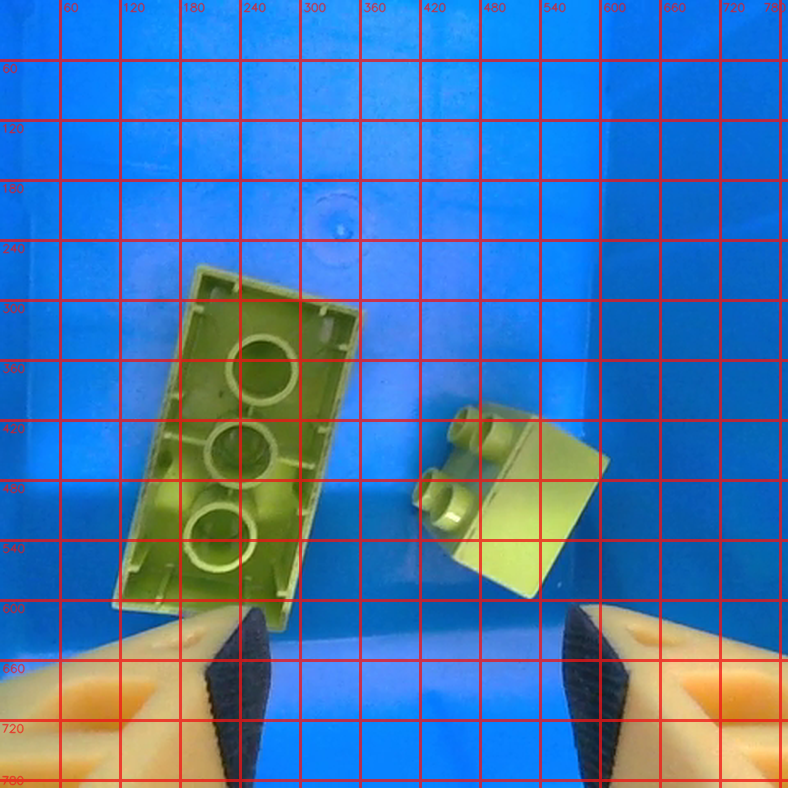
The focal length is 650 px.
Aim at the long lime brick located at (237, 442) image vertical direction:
Up
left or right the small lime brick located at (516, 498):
Right
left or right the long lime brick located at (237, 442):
Left
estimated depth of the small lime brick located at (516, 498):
12.2 cm
